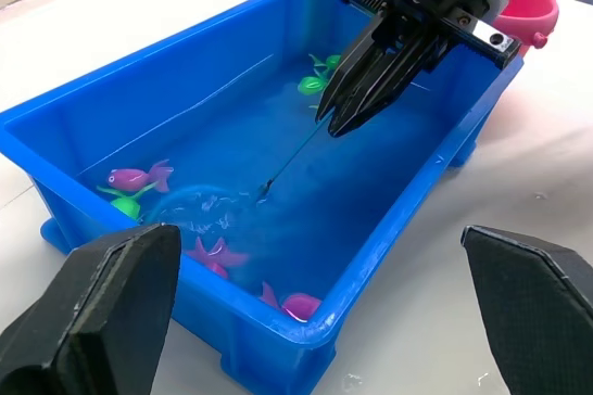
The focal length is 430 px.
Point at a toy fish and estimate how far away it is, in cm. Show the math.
Position in the image: (127, 179)
Edge pixels: (112, 186), (169, 175)
Size in pixels = √((169 - 112)² + (186 - 175)²) = 58 px
Physical size ≈ 3.5 cm
Depth = focal length × physical size / size in pixels = 430 × 3.5 / 58 = 25.9 cm
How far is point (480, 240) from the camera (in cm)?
9.1
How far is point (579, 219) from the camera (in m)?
0.316
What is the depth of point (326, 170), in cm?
29.1
